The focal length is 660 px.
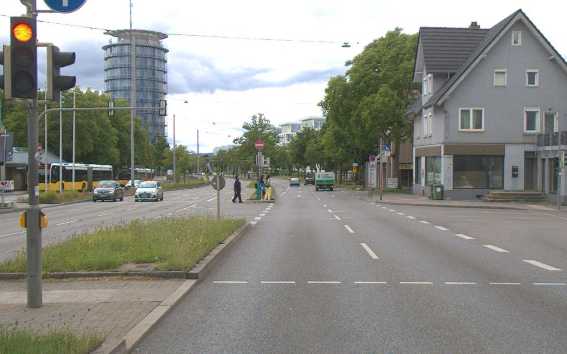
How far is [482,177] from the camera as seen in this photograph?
43.4 meters

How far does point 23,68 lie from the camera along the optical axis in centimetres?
749

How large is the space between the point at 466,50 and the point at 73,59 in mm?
43133

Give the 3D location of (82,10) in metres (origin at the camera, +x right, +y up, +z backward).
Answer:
(-2.33, 1.85, -7.84)

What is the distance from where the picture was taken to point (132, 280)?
9671 millimetres

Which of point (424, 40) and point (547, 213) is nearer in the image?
point (547, 213)

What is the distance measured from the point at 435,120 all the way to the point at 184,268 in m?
38.5

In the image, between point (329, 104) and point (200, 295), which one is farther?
point (329, 104)

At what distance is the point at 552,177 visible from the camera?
137ft

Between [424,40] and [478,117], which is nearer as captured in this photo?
[478,117]

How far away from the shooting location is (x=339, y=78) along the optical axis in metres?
61.3

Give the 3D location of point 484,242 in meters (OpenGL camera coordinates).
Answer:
(4.97, -1.56, -16.12)

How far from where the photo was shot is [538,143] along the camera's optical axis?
4312cm

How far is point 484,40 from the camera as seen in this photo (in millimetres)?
46490

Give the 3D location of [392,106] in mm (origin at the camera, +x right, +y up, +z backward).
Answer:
(9577, 5907, -57619)

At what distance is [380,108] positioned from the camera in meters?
57.6

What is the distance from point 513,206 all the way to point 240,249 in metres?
26.0

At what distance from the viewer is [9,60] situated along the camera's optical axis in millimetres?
7645

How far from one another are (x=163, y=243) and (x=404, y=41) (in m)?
52.8

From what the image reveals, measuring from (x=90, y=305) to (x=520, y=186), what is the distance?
39675mm

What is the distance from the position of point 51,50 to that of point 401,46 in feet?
182

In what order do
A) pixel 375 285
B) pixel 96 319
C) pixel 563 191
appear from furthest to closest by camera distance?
pixel 563 191, pixel 375 285, pixel 96 319

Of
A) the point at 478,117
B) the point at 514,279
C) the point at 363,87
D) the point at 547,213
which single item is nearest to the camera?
the point at 514,279
